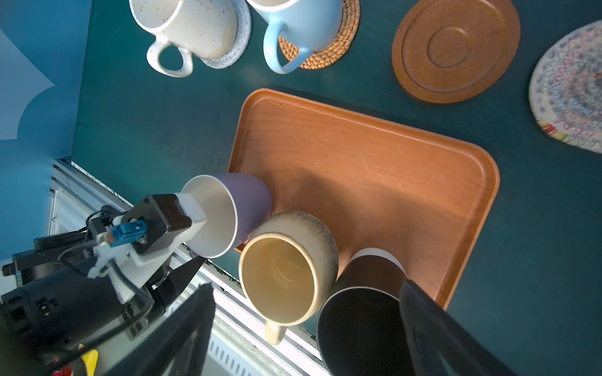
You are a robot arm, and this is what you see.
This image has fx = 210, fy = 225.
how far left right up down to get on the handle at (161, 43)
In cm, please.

16.3 centimetres to the left / 10.3 centimetres up

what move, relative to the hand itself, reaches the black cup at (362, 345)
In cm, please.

5.7 centimetres to the right / 13.5 centimetres down / 4.6 centimetres forward

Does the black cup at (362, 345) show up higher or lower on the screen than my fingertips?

lower

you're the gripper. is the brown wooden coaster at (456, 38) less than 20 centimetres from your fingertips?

no

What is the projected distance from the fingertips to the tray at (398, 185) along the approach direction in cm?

14.8 centimetres

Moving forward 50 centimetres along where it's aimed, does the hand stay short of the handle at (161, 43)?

no

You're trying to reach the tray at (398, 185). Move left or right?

right

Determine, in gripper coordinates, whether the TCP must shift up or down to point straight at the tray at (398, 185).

down

